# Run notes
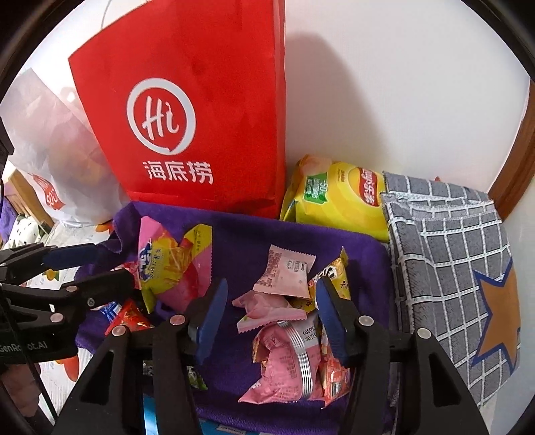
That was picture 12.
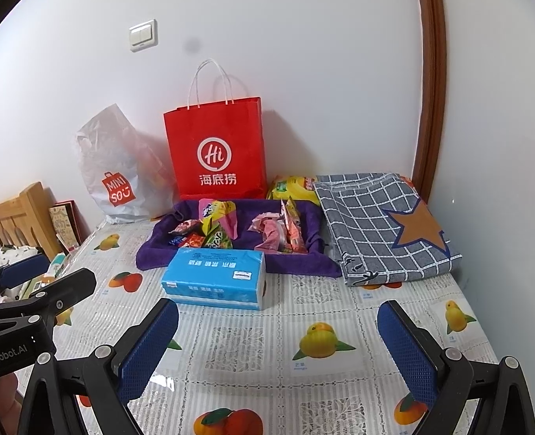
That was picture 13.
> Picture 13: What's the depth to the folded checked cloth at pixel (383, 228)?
480 millimetres
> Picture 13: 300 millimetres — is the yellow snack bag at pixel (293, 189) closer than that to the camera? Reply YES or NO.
NO
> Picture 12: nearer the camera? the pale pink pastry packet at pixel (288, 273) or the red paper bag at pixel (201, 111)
the red paper bag
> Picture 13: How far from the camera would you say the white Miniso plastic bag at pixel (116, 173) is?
515 millimetres
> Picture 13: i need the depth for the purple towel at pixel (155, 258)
441 millimetres
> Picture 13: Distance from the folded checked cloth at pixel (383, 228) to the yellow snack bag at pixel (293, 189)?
245 millimetres
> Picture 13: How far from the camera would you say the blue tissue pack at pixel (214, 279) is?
341 millimetres
